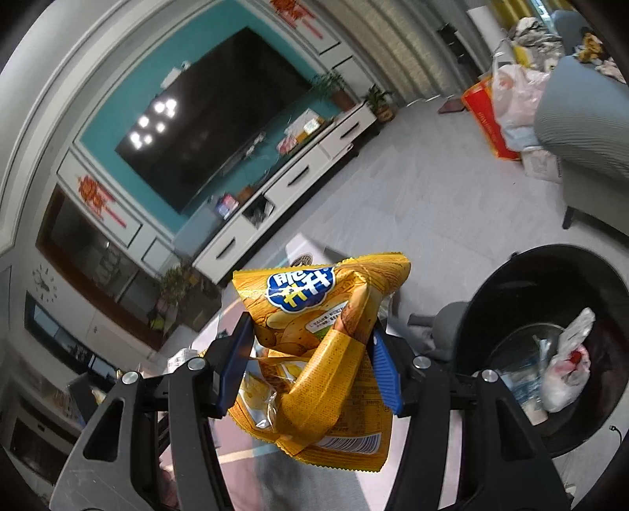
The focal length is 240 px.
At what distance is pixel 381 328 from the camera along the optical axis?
104 mm

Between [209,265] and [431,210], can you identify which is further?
[209,265]

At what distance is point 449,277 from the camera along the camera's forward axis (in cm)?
70.4

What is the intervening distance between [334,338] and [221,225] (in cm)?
196.9

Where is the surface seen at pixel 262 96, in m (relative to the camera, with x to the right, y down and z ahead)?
(-0.436, -1.412, 1.782)

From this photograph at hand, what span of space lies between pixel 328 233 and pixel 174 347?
2.052 metres

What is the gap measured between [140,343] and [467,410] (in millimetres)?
3336

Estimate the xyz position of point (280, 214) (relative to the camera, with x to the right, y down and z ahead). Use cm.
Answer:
(-25.3, -34.1, 196.7)

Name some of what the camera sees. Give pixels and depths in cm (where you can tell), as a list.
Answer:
- red box (488, 118): 68.9 cm
- white plastic bag (566, 370)
- grey armchair (582, 130)
- crumpled yellow chip bag (315, 354)
- black trash bin (550, 346)

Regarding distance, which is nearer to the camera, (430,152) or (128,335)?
(430,152)

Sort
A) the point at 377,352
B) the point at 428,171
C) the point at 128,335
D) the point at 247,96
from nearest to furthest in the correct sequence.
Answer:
the point at 377,352 → the point at 428,171 → the point at 247,96 → the point at 128,335

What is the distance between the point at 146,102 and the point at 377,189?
7.101 feet

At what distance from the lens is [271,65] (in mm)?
1680

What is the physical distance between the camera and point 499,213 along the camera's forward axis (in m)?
0.685

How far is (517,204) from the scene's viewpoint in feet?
2.086

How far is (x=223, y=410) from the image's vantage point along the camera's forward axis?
62mm

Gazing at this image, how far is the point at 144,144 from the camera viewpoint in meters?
1.610

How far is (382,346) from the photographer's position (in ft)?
0.295
